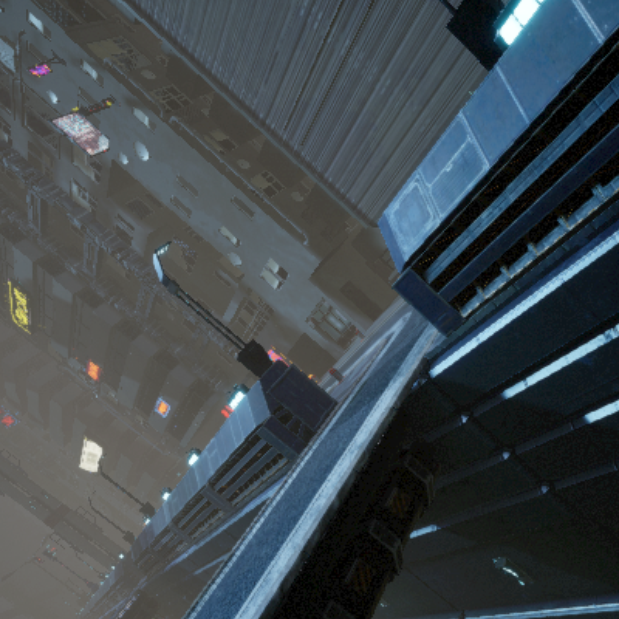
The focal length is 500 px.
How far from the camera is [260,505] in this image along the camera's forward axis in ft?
45.4

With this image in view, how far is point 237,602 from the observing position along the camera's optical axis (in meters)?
6.26

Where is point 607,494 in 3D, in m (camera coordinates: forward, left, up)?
(6.82, -4.61, -2.86)

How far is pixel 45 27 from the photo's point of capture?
26.8m

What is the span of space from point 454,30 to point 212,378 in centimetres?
3007

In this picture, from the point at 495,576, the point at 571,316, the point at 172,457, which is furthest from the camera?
the point at 172,457

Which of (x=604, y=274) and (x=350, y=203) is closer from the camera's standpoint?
(x=604, y=274)

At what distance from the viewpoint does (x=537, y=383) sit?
6479 mm

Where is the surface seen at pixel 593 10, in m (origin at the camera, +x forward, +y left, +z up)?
(4.82, -2.74, 2.84)

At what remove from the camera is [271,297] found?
2850 cm

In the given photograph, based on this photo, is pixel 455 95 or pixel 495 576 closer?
pixel 495 576

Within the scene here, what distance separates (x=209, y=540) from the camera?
59.5ft

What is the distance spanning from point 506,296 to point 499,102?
7.72 ft

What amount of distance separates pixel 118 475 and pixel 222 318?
35843mm

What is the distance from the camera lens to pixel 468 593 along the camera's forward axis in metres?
11.1

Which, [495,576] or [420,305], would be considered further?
[495,576]

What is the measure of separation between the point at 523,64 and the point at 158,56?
2924 cm

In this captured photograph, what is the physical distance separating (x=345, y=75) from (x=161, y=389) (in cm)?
2480

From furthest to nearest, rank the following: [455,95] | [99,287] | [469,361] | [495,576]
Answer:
1. [99,287]
2. [455,95]
3. [495,576]
4. [469,361]

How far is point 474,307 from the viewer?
6.94 m

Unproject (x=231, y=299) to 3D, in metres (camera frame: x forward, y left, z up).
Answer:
(33.10, 4.81, 0.43)

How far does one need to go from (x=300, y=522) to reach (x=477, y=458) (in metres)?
3.56

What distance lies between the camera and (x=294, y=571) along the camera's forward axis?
17.4ft
